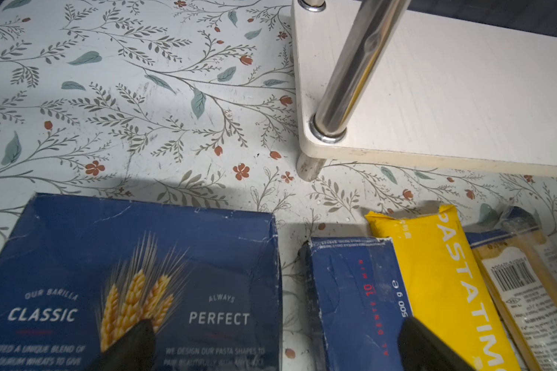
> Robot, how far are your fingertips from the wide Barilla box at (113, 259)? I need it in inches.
3.7
